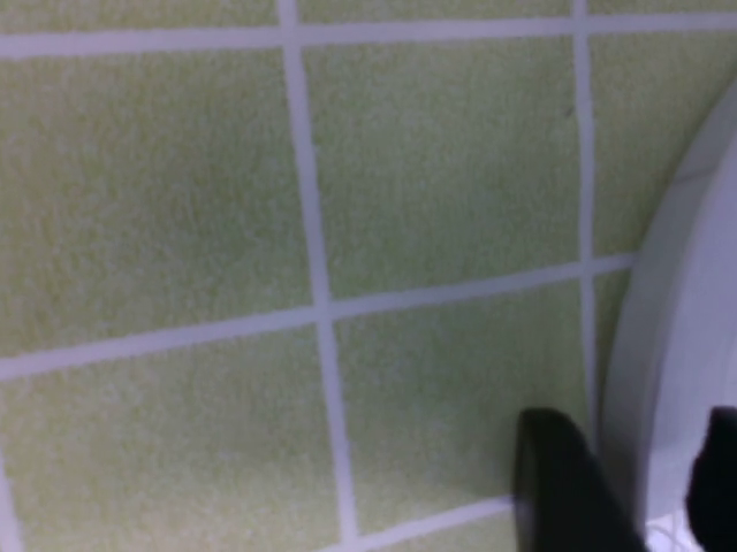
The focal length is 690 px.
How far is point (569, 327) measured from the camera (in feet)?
0.434

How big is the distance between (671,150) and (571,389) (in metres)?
0.050

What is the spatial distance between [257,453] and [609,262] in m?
0.074

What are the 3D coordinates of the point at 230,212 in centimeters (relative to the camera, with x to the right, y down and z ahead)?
(-2.1, -1.1, 10.9)

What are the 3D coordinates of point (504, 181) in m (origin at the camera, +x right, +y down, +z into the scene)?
(0.025, -0.019, 0.124)

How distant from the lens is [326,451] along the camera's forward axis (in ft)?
0.391

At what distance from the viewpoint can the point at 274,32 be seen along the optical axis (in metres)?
0.108

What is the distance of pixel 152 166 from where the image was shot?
104 mm

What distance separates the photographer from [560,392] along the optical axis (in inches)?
5.24

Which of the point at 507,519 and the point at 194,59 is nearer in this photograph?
the point at 194,59

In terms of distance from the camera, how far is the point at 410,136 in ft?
0.384

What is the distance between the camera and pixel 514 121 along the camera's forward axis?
0.123 metres

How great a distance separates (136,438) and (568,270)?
0.081 metres

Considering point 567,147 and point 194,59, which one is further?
point 567,147

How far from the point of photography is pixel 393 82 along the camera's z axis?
11.5cm

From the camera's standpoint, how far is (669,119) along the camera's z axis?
0.134 m

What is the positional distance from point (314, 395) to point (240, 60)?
0.180ft

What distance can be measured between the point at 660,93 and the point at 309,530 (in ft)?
0.338

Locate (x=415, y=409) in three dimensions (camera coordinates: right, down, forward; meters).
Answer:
(0.009, 0.022, 0.124)

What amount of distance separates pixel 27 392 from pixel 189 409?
23mm

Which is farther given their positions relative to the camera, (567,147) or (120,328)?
(567,147)
